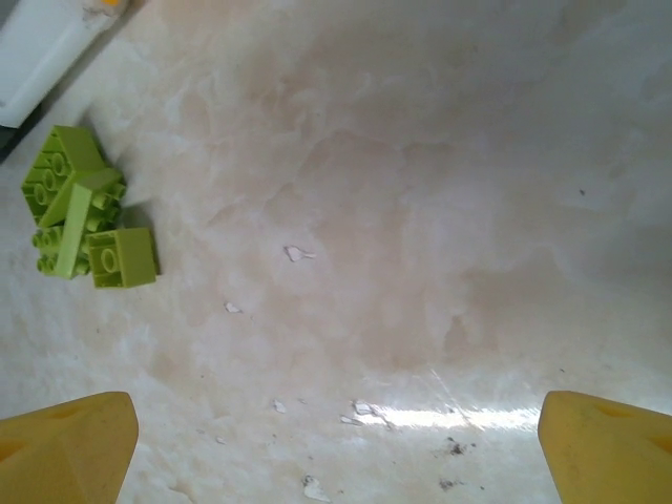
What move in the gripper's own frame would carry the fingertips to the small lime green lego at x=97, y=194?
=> left 5.1 inches / up 0.2 inches / forward 5.7 inches
